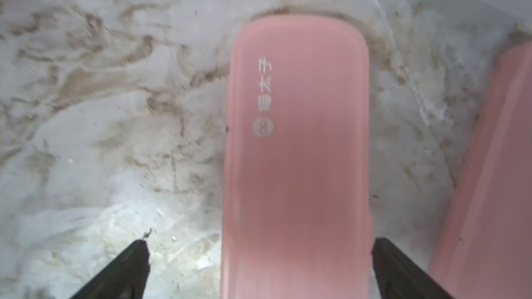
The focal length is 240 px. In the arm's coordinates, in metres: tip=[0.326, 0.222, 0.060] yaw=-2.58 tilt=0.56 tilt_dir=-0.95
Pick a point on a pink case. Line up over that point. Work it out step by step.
Pink case: pixel (295, 232)
Spot straight below the gripper: (264, 230)
Gap right in the picture ~ 0.015 m
Gap up in the picture ~ 0.000 m
Picture right, in the arm's axes = (cos(yaw), sin(yaw)) = (cos(-2.58), sin(-2.58)) = (-0.846, -0.533)
Picture up, in the arm's axes = (-sin(yaw), cos(yaw)) = (0.533, -0.846)
Move = gap right * picture right + gap up * picture up = 0.015 * (-0.846, -0.533) + 0.000 * (0.533, -0.846) = (-0.013, -0.008) m
Goal = tip + move = (0.326, 0.222) + (-0.013, -0.008) = (0.313, 0.214) m
Length of the move = sqrt((-0.013)**2 + (-0.008)**2) = 0.015 m
Lined up to begin with (within 0.02 m)? 0.015 < 0.02, so yes
